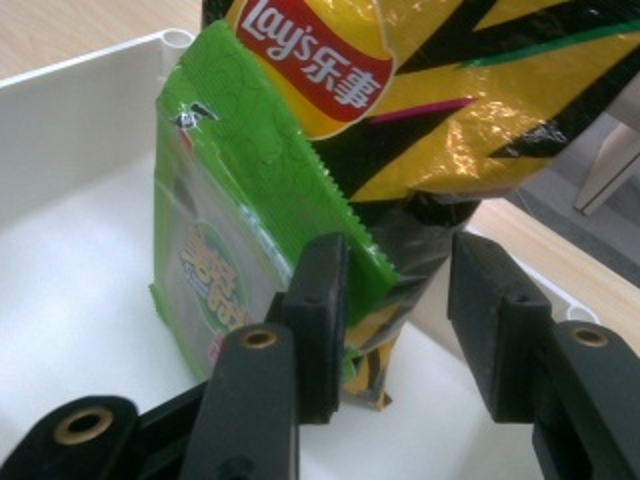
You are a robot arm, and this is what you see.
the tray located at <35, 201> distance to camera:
26 cm
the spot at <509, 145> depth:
11 cm
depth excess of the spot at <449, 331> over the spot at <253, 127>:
12 cm
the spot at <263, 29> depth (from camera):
15 cm
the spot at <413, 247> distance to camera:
14 cm
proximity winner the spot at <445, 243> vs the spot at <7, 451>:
the spot at <445, 243>
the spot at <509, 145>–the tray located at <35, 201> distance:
26 cm
